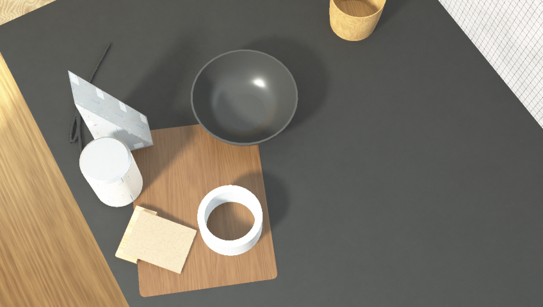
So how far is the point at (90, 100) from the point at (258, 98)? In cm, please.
29
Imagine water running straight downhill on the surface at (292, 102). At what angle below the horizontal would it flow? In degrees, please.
70
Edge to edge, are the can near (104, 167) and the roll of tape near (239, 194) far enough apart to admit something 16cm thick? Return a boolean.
false
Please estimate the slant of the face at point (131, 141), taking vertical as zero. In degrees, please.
0
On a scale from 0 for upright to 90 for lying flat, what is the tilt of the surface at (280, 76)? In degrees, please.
25
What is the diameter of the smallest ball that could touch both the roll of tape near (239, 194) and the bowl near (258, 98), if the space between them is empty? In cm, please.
6
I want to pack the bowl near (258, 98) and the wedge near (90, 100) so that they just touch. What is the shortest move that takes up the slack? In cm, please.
9
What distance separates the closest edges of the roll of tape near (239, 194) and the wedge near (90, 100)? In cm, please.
14
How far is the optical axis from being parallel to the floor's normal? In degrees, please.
23
